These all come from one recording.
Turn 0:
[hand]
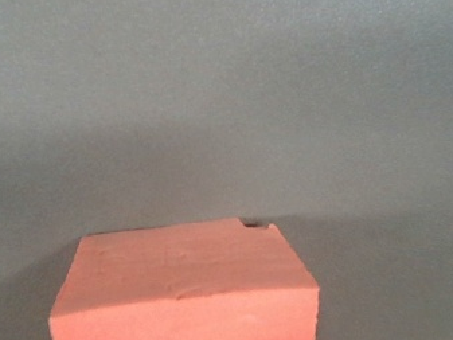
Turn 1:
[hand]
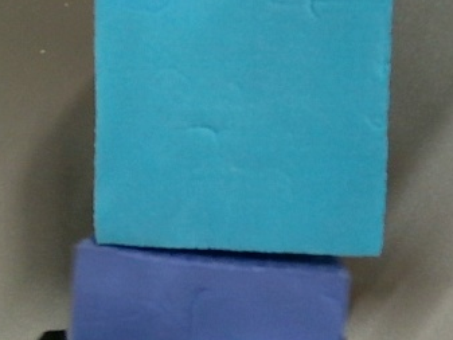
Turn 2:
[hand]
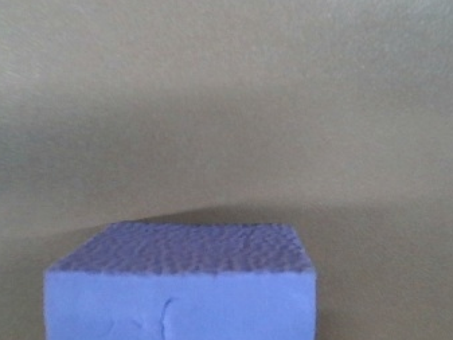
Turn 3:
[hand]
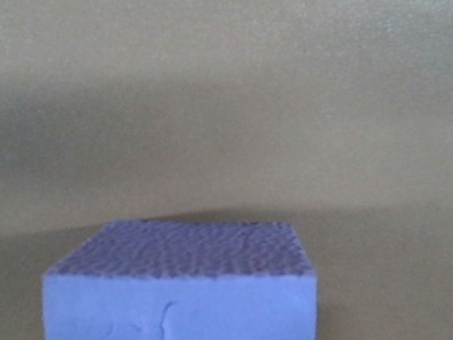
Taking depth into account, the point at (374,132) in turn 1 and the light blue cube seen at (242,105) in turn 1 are 1 inch apart.
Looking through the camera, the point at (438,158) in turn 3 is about 6 inches away.
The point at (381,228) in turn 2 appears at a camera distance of 7 inches.
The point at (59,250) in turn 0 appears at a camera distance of 7 inches.
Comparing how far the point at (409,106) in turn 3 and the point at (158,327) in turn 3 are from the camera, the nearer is the point at (158,327) in turn 3.
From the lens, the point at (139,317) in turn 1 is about 4 inches away.
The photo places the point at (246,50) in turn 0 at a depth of 6 inches.
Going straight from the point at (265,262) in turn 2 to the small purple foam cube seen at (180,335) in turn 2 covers 1 inch.
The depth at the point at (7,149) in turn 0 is 6 inches.
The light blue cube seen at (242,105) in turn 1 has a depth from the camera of 4 inches.
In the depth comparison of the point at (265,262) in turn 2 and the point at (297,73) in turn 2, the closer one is the point at (265,262) in turn 2.
